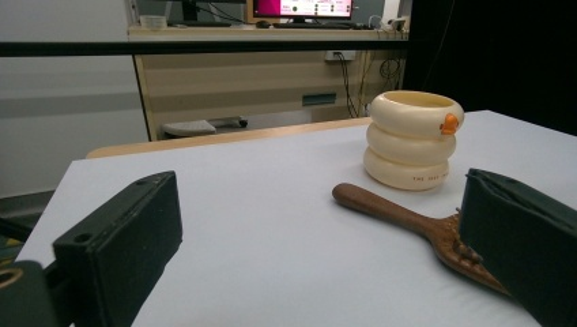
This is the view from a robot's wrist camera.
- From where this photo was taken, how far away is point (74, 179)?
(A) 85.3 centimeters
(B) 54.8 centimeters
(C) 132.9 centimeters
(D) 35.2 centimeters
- (D) 35.2 centimeters
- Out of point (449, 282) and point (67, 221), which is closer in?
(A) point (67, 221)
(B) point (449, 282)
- (B) point (449, 282)
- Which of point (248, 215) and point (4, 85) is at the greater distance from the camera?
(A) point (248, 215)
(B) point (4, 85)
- (B) point (4, 85)
